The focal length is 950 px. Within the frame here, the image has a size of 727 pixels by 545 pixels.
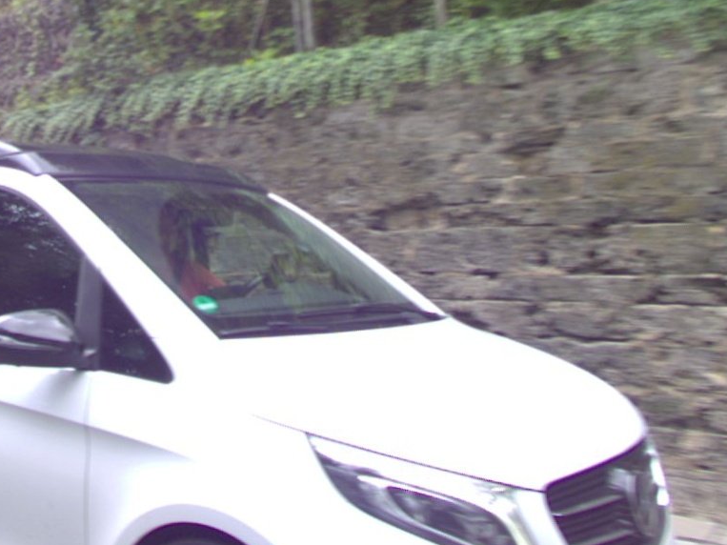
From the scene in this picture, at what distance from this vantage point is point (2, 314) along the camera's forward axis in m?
3.70

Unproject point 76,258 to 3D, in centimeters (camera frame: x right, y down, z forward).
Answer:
(-156, -7, 498)

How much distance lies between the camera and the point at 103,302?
422 centimetres

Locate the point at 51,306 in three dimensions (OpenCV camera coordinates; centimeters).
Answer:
(-133, 14, 389)

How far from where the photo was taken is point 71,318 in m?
3.83

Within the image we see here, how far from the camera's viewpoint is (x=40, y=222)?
516 centimetres

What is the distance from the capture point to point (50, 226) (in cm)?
509

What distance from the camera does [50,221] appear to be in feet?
16.6

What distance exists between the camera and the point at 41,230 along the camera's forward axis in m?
5.02

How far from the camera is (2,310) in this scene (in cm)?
369

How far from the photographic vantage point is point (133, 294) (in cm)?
475
